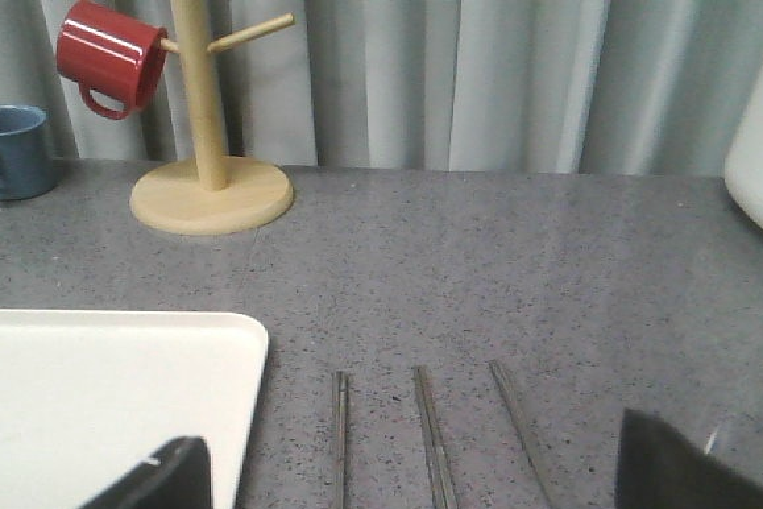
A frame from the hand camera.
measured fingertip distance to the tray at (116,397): 342 mm
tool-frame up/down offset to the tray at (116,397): down by 126 mm
